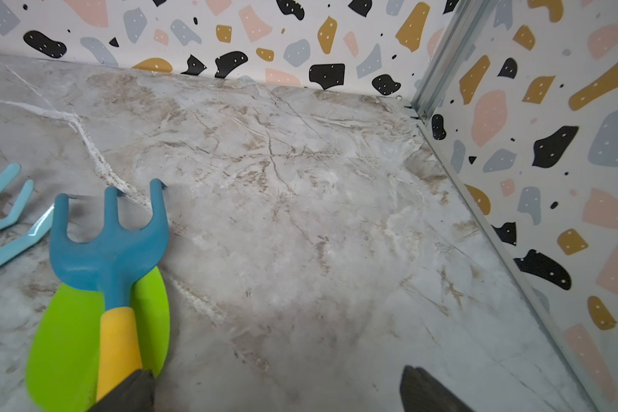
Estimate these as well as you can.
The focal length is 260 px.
| depth of the green spade at x=64, y=344 | 15 cm |
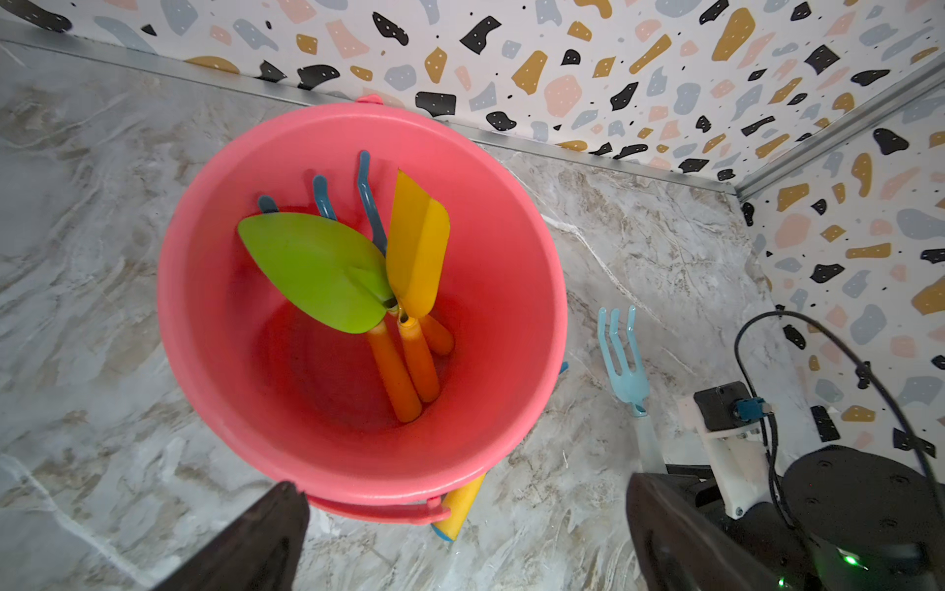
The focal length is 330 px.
| depth of the dark-blue rake at x=368, y=199 | 24 cm |
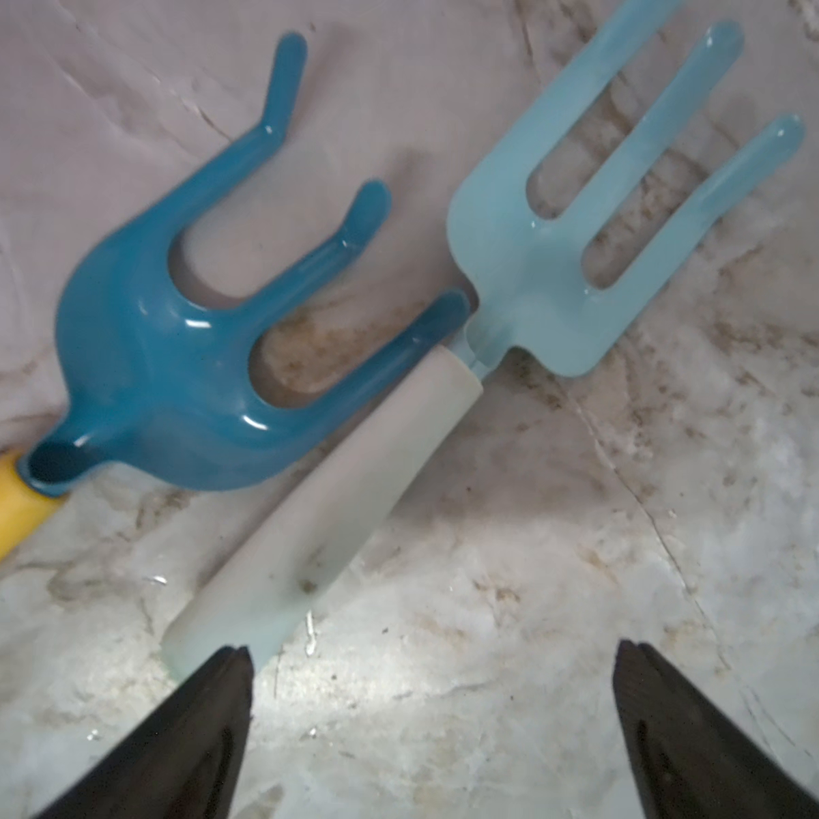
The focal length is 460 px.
| depth of the dark-blue rake at x=161, y=369 | 12 cm |
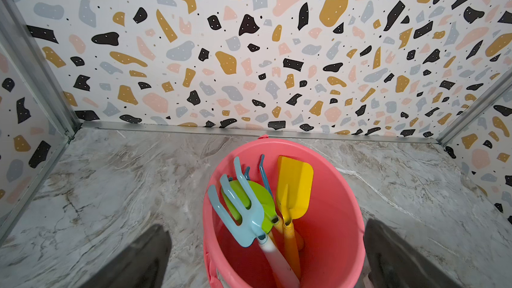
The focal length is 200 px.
| depth of the pink bucket at x=331, y=227 | 31 cm |
